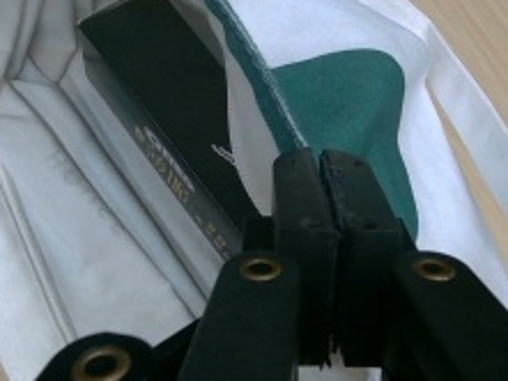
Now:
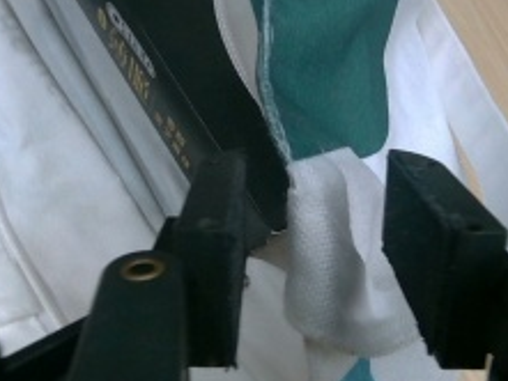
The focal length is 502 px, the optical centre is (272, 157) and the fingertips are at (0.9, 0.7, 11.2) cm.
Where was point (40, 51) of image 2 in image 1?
[88, 177]
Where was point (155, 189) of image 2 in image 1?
[201, 283]
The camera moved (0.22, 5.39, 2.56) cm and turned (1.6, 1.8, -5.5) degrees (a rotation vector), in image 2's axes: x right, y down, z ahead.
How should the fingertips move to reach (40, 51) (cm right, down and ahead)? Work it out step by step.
Match in image 1: (88, 177)
Lens distortion: small
Without the rotation = (88, 177) rotated by (-1.6, -1.8, 5.5) degrees = (68, 173)
Parallax in y = 173 − 51 = 122 px
Pixels from centre = 173 − 157 = 16 px
Depth = (focal length × move down − pixels from centre × move ahead) ÷ parallax = (502 × 5.39 − 16 × 2.56) ÷ 122 = (2705.78 − 40.96) ÷ 122 = 2664.82 ÷ 122 = 21.8 cm
Right of the camera = (x − centre x) × depth ÷ focal length = (40 − 272) × 21.8 ÷ 502 = -10.1 cm
Down from the camera = (y − centre y) × depth ÷ focal length = (51 − 157) × 21.8 ÷ 502 = -4.6 cm
From the fingertips = (right, down, depth) − fingertips = (-10.1, -4.6, 21.8) − (0.9, 0.7, 11.2) = (-11.0, -5.3, 10.6) cm
Between the fingers? no
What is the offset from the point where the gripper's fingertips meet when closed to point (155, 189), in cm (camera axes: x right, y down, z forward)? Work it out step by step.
Match in image 1: (201, 283)
Lens distortion: small
Without the rotation = (201, 283) rotated by (-1.6, -1.8, 5.5) degrees = (172, 290)
Parallax in y = 290 − 189 = 101 px
Pixels from centre = 290 − 157 = 133 px
Depth = (focal length × move down − pixels from centre × move ahead) ÷ parallax = (502 × 5.39 − 133 × 2.56) ÷ 101 = (2705.78 − 340.48) ÷ 101 = 2365.3 ÷ 101 = 23.4 cm
Right of the camera = (x − centre x) × depth ÷ focal length = (155 − 272) × 23.4 ÷ 502 = -5.5 cm
Down from the camera = (y − centre y) × depth ÷ focal length = (189 − 157) × 23.4 ÷ 502 = 1.5 cm
From the fingertips = (right, down, depth) − fingertips = (-5.5, 1.5, 23.4) − (0.9, 0.7, 11.2) = (-6.4, 0.8, 12.2) cm
Between the fingers? no
